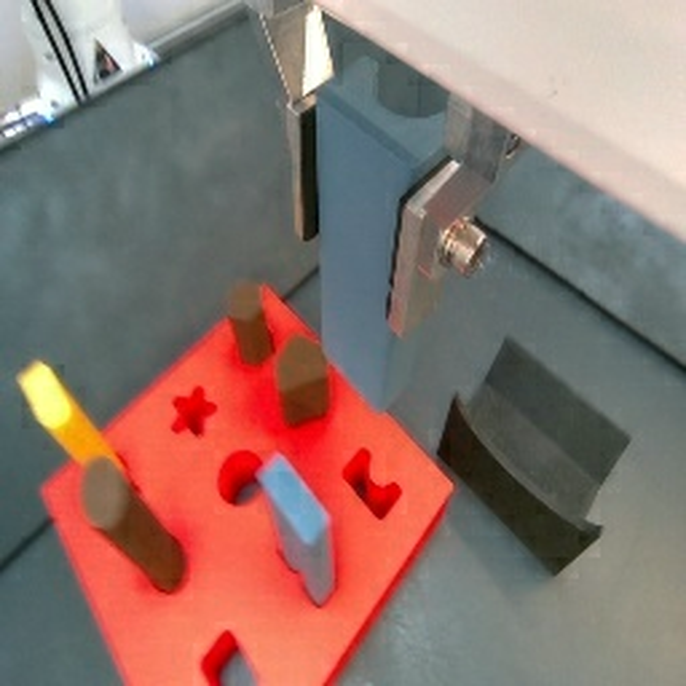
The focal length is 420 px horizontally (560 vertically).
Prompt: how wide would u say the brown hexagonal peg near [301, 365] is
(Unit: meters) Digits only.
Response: 0.038

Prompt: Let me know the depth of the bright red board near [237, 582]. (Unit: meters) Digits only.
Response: 0.294

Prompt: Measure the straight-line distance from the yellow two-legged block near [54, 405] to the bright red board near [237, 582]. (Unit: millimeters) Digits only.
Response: 146

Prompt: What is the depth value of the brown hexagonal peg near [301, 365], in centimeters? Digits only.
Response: 31.5

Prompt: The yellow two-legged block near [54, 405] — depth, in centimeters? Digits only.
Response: 24.6

